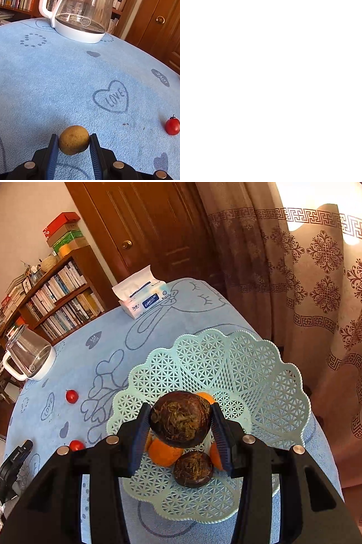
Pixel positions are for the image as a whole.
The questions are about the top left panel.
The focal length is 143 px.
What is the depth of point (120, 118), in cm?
18.9
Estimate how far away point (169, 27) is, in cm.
85.7
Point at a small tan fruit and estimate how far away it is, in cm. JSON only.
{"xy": [74, 139], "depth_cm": 11.4}
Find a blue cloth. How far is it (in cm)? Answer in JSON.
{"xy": [5, 87], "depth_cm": 16.4}
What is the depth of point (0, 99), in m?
0.15
